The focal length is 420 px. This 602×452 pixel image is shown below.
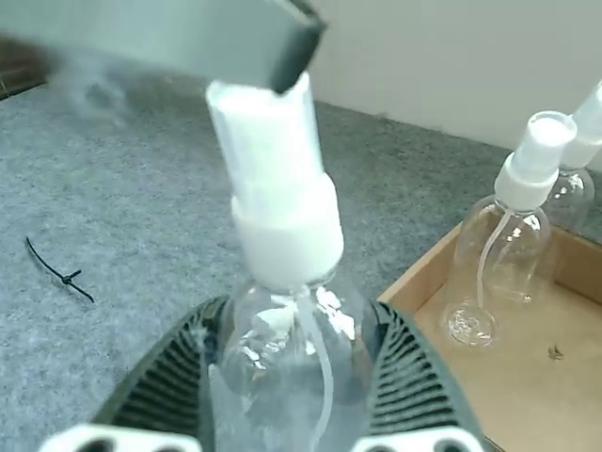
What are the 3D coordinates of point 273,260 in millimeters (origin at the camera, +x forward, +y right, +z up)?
(94, -9, -7)

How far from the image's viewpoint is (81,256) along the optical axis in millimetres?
328

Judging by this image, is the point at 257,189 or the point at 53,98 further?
the point at 53,98

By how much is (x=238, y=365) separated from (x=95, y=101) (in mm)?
554

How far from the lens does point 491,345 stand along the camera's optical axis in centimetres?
25.4

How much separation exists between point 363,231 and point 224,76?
0.282 m

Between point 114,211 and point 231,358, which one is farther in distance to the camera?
point 114,211

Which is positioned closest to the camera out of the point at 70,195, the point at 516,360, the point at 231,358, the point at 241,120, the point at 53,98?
the point at 241,120

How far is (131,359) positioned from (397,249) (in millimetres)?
196

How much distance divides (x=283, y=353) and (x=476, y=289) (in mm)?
207

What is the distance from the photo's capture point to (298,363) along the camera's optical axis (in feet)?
0.346

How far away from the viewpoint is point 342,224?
346 millimetres

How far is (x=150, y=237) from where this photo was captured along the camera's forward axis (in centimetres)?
34.2

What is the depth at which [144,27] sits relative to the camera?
5.9cm

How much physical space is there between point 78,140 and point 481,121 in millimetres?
433

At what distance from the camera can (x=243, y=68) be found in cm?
6.3

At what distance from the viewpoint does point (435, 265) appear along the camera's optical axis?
10.38 inches

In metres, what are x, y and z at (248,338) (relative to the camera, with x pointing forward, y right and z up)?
(0.106, -0.016, -0.028)

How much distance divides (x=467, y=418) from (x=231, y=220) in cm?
29.6

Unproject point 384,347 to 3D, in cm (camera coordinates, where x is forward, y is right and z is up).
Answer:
(10.1, 1.7, -2.9)

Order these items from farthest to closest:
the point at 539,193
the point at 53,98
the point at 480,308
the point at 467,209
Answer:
the point at 53,98
the point at 467,209
the point at 480,308
the point at 539,193

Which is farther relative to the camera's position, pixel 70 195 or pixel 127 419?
pixel 70 195

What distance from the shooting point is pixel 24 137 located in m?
0.483
